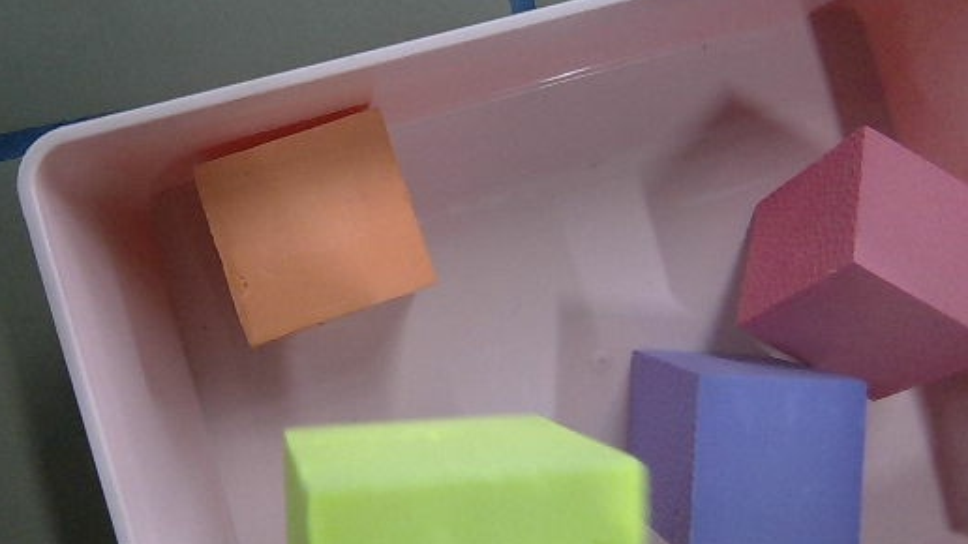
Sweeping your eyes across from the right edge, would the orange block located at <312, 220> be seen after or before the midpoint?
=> after
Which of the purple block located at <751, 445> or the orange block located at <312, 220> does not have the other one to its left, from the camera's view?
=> the orange block
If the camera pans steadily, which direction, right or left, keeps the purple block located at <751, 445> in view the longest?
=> right
